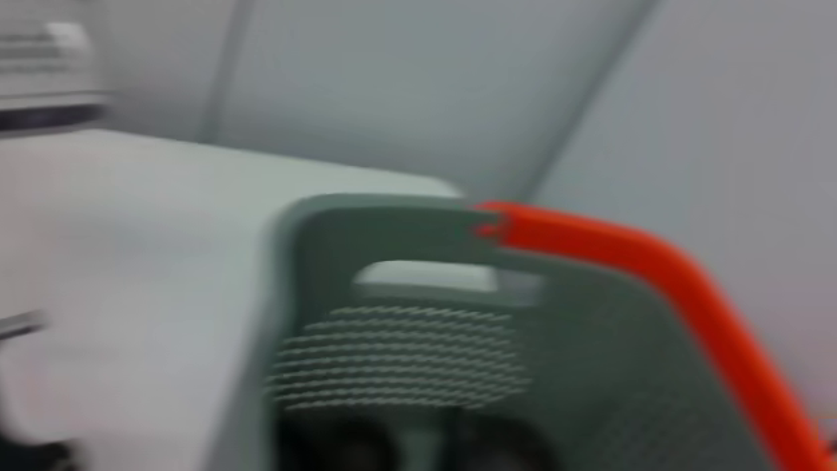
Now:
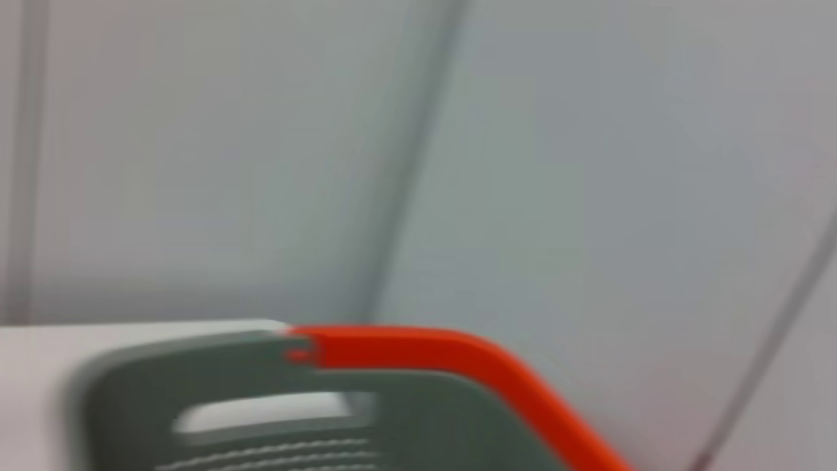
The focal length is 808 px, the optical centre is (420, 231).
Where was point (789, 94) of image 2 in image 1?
out of view
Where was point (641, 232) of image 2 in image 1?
out of view
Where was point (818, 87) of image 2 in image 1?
out of view
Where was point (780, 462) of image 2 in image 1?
out of view
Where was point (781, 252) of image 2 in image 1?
out of view
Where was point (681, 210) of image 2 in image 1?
out of view
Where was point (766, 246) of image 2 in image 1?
out of view
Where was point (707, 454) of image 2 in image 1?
out of view
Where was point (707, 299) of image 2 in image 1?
out of view
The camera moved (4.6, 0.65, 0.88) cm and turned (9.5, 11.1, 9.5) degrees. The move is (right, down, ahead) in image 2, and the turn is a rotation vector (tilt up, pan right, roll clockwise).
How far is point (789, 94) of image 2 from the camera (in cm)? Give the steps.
In image 1: out of view, so can't triangulate
Depth ≈ 44.7 cm
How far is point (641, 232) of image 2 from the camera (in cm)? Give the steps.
In image 1: out of view, so can't triangulate
Depth ≈ 54.1 cm
